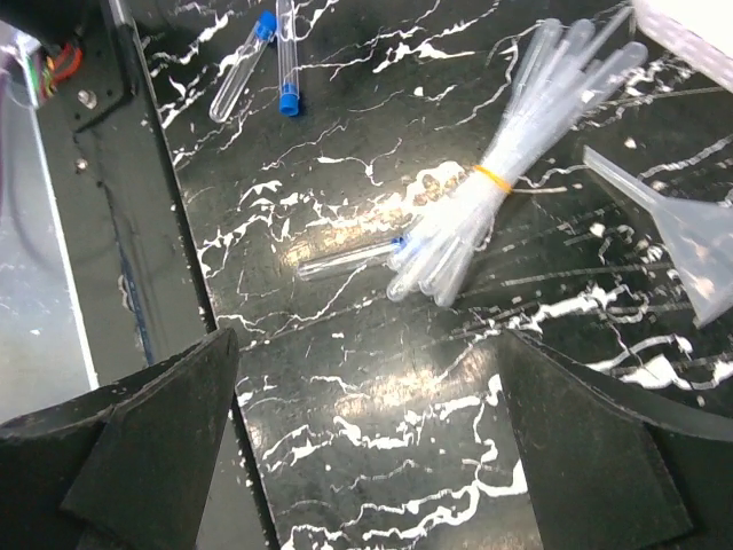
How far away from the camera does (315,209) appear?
0.305 metres

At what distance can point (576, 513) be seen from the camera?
0.092m

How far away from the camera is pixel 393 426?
0.278 meters

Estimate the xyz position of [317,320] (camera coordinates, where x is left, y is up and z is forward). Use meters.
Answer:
(0.036, -0.027, 0.300)

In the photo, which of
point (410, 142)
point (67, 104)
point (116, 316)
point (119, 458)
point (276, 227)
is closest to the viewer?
point (119, 458)

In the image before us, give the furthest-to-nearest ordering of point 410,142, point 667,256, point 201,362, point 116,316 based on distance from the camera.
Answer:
point 116,316 → point 410,142 → point 667,256 → point 201,362

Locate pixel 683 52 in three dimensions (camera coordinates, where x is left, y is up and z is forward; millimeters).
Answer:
(-160, 117, 228)

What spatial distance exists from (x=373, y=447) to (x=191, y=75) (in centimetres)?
31.0

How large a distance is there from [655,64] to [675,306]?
0.128 m

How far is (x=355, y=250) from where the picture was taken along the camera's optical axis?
0.959 ft

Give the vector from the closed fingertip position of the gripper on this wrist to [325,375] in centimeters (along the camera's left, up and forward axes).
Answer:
(2.8, -4.3, 14.7)

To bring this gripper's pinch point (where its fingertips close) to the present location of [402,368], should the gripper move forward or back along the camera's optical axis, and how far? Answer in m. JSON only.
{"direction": "forward", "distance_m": 0.128}

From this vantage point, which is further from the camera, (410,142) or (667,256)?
(410,142)

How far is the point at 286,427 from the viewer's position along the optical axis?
30.4 cm

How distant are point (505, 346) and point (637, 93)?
7.28 inches

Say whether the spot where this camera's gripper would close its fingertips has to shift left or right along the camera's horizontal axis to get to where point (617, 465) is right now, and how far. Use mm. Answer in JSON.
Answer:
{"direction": "right", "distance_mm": 44}

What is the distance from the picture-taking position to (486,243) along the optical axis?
263mm

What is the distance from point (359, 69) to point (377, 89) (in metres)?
0.021

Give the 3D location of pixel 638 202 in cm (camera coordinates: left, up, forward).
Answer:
(-13.3, 3.9, 22.2)

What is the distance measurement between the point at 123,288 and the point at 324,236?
0.183 m

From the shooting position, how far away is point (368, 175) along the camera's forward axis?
0.292 meters

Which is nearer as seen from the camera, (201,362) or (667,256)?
(201,362)

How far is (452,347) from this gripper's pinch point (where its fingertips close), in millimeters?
130

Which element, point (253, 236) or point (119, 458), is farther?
point (253, 236)

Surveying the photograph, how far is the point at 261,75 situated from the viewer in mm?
326

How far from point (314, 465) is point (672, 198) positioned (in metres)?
0.263

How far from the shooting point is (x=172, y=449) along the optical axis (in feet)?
0.328
